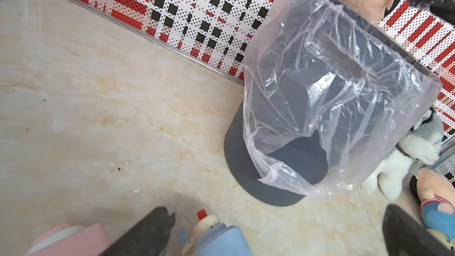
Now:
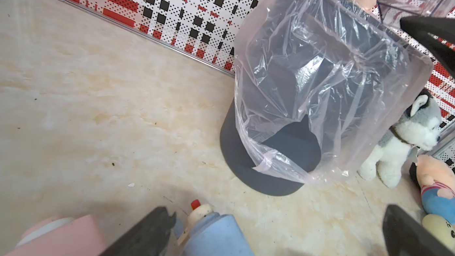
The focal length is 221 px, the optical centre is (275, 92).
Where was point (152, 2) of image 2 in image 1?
[161, 6]
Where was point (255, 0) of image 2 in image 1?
[263, 8]
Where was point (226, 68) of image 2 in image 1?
[230, 73]
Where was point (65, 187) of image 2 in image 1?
[72, 191]
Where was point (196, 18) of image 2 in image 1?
[204, 23]
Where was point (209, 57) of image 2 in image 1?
[214, 61]
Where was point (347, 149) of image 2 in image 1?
[354, 164]
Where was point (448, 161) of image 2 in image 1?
[448, 175]
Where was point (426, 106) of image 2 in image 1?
[429, 120]
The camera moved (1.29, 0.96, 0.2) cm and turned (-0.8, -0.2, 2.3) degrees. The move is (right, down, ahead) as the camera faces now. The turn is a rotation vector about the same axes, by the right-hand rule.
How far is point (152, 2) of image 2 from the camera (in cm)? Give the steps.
In image 1: (161, 6)
Lens distortion: small, but non-square pixels can throw off triangulation
Estimated depth ≈ 52.0 cm
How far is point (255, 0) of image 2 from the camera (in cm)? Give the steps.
In image 1: (263, 8)
Lens distortion: small, but non-square pixels can throw off triangulation
Estimated depth ≈ 53.5 cm
